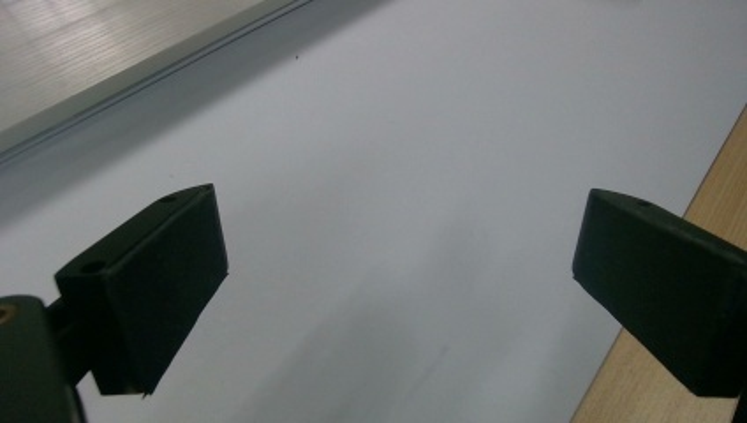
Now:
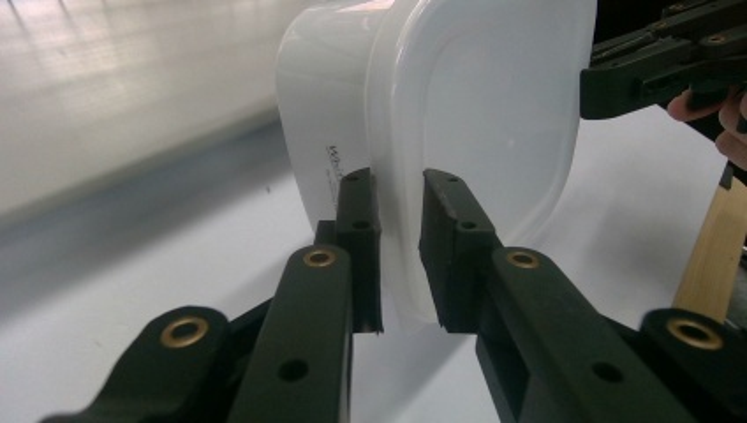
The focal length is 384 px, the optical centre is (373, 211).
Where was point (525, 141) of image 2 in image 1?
out of view
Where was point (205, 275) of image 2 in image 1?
[249, 123]
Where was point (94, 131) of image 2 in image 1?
[140, 30]
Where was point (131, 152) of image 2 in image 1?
[171, 39]
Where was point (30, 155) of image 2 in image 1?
[96, 54]
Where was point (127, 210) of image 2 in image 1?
[178, 88]
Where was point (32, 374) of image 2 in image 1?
[126, 200]
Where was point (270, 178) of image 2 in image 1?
[296, 48]
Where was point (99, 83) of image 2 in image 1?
out of view
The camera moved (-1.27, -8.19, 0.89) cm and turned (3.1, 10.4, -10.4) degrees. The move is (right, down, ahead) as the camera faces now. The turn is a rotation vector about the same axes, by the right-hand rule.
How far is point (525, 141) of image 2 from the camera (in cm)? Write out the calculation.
Same point in image 1: out of view, so can't triangulate
Depth by eye ≈ 17.1 cm
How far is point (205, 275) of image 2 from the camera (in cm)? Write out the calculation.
Same point in image 1: (249, 123)
Lens distortion: small
Without the rotation = (249, 123) rotated by (-3.1, -10.4, 10.4) degrees = (187, 110)
Disparity in y = 110 - 275 = -165 px
Pixels from centre = 110 - 211 = -101 px
Depth = (focal length * move down - pixels from centre * move ahead) / disparity = (384 * (-8.19) - (-101) * 0.89) / (-165) = (-3144.96 - (-89.89)) / (-165) = -3055.07 / (-165) = 18.5 cm
